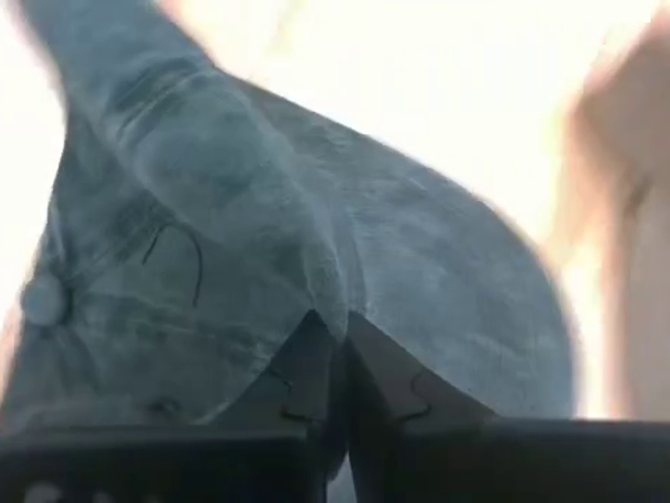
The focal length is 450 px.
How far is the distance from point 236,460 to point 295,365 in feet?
0.134

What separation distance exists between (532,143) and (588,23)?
5.4 cm

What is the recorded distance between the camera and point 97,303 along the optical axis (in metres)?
0.147

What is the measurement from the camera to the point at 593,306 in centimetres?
19.0

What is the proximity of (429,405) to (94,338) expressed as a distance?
4.98 inches

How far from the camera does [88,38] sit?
0.150 m

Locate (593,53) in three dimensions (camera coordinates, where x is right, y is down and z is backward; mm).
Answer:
(103, -79, -191)

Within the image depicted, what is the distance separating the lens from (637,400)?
19.1 cm

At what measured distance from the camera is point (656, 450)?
38 millimetres

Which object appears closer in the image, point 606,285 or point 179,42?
point 179,42

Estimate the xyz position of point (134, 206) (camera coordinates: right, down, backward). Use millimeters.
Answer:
(-68, -15, -148)

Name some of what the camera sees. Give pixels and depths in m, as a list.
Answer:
- top button (42, 299): 0.146 m

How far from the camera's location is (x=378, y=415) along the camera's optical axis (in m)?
0.069

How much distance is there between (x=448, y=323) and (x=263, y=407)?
0.126 m

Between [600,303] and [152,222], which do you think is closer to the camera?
[152,222]

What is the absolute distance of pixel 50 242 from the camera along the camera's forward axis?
0.148m

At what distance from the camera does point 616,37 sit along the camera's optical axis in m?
0.193

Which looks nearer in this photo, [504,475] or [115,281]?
[504,475]
